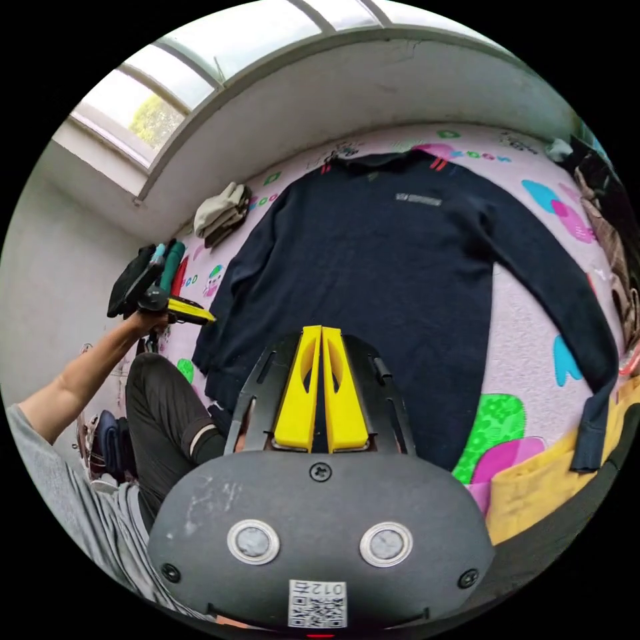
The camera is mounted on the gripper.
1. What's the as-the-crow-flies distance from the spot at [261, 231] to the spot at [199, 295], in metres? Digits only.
0.346
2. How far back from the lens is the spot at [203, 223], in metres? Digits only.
0.586
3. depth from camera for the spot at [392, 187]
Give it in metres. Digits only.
0.377
